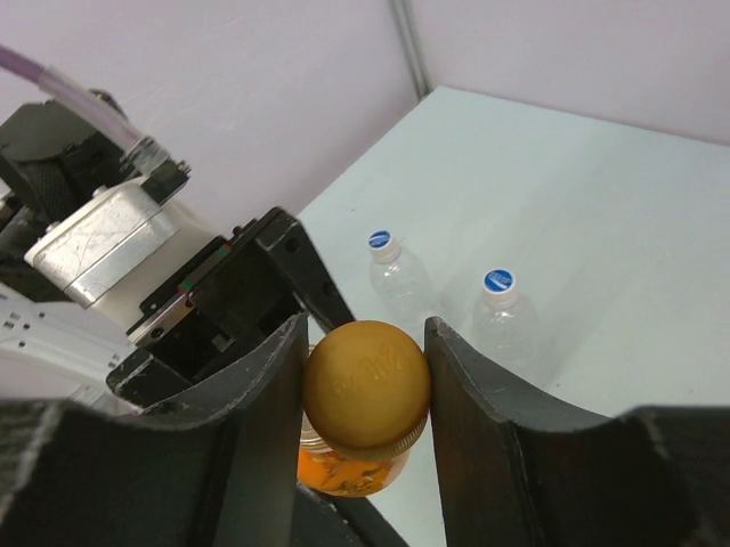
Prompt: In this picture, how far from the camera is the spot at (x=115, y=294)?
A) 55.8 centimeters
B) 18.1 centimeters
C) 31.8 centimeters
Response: B)

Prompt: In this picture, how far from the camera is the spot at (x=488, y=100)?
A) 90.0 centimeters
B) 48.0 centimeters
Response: A)

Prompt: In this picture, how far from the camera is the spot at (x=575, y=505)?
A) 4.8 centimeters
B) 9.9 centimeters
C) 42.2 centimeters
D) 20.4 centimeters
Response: A)

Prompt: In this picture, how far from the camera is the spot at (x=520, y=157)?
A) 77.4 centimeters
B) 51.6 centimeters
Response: A)

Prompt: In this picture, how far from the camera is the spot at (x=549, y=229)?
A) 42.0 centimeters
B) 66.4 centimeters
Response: B)

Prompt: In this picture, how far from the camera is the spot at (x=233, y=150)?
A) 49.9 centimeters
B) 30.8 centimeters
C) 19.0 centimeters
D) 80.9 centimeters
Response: D)

